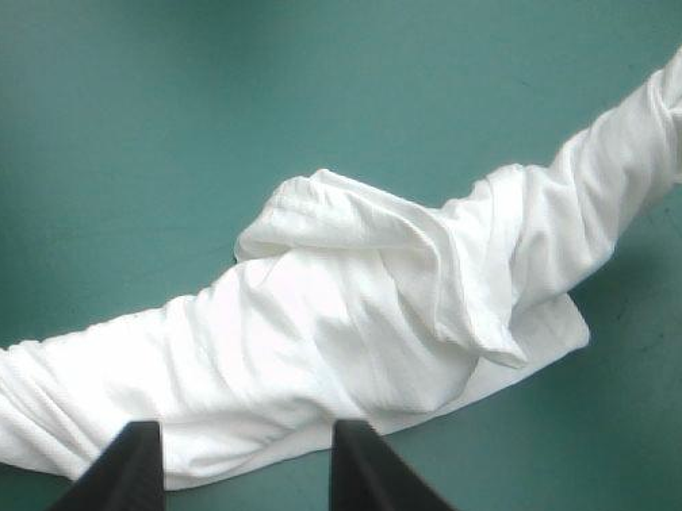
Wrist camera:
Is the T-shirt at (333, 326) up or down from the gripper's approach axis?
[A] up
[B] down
[B]
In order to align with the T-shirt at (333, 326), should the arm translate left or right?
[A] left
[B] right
[B]
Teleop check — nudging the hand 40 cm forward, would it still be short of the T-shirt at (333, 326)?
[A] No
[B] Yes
[A]
